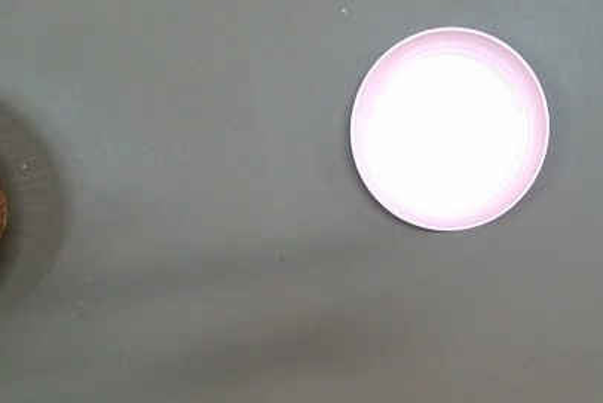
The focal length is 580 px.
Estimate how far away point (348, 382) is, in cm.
64.9
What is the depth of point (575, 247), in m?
0.61
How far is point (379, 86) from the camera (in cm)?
57.3
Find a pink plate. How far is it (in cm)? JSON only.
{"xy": [450, 112], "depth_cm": 58.2}
